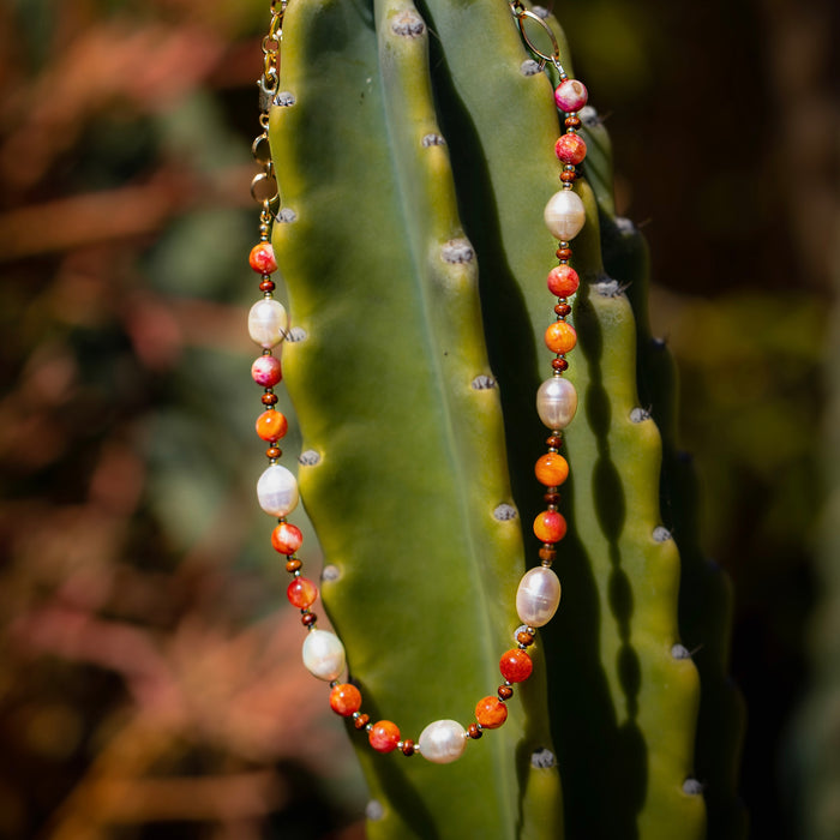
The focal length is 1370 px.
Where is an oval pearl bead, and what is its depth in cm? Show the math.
Position in the image: (538, 597)
Edges: (531, 627), (544, 568)
Size in the image = √((544 - 531)² + (627 - 568)²) = 60 px
True size ≈ 1.2 cm
Depth = focal length · true size / size in the image = 1370 · 1.2 / 60 = 27.4 cm
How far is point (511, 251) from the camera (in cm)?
28.6
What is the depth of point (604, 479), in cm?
28.8
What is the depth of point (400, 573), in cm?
29.6
